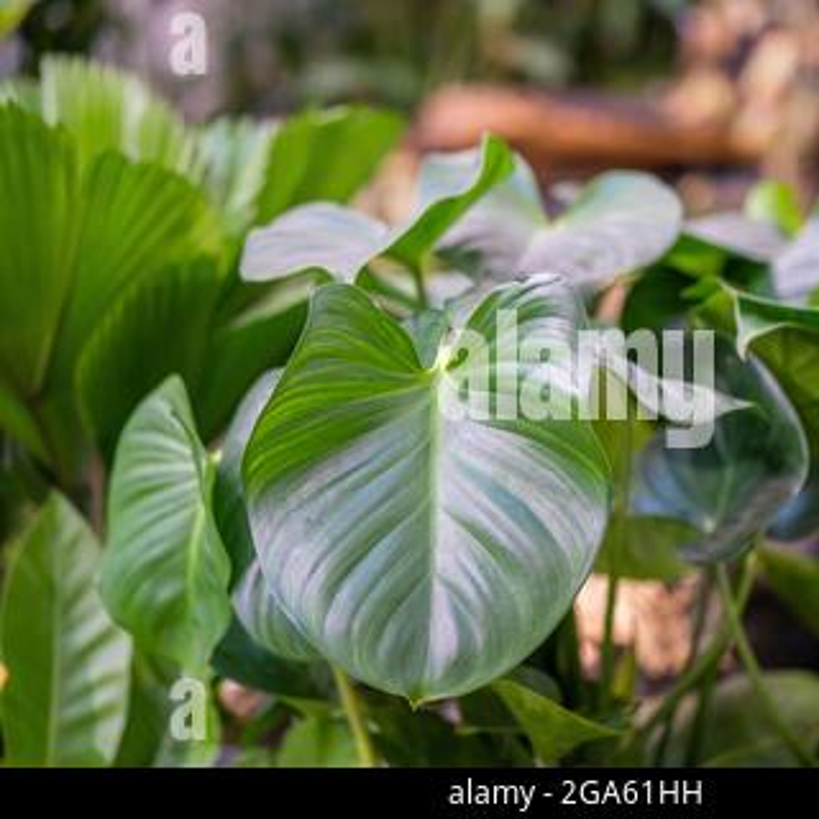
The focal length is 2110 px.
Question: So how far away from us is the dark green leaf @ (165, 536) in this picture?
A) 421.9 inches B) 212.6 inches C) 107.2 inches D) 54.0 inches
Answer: D

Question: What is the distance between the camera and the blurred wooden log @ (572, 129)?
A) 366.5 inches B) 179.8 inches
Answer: B

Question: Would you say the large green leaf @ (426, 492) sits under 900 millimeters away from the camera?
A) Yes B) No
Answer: B

